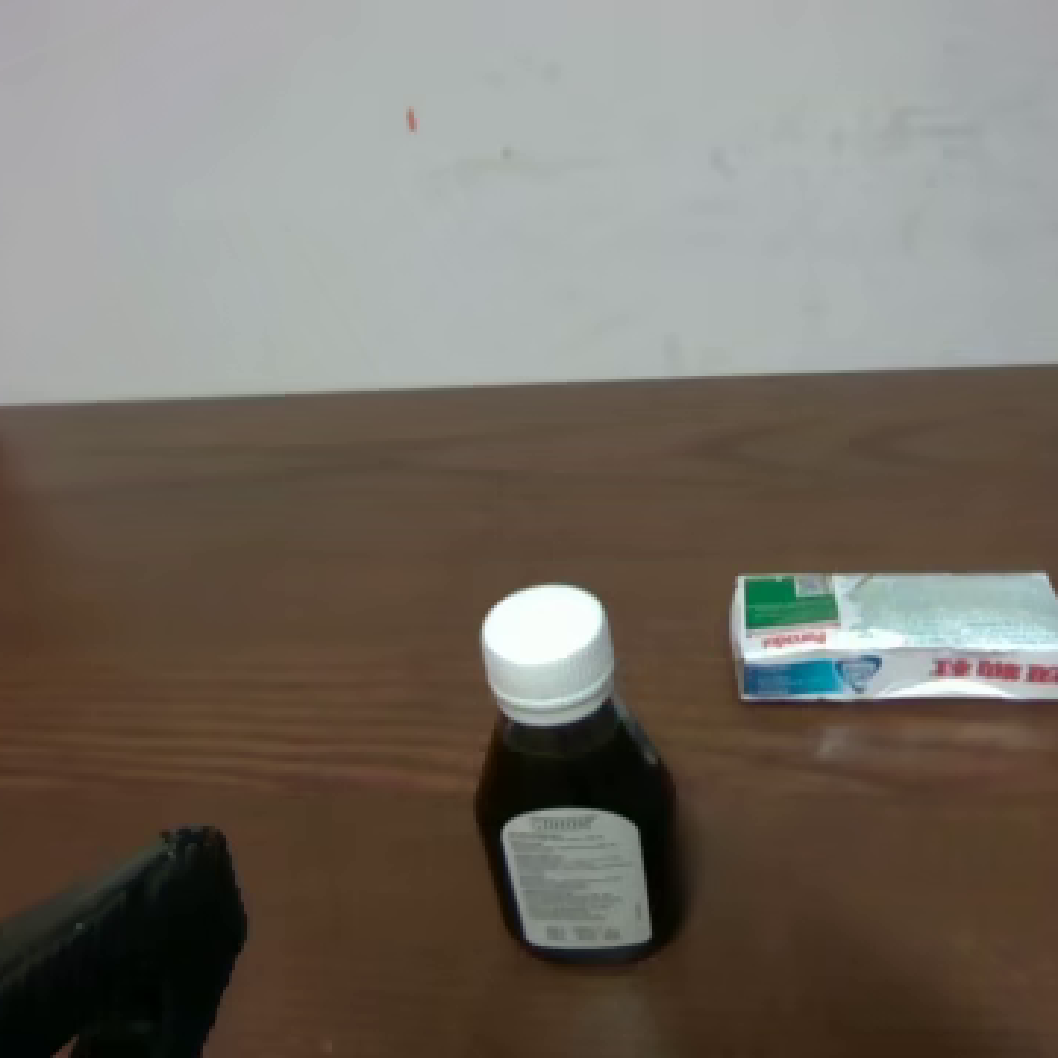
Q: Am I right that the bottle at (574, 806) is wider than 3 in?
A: No.
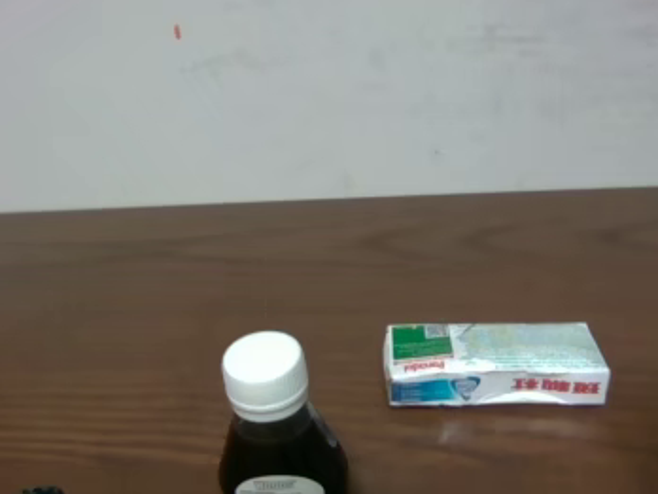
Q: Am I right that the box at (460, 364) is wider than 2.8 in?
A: No.
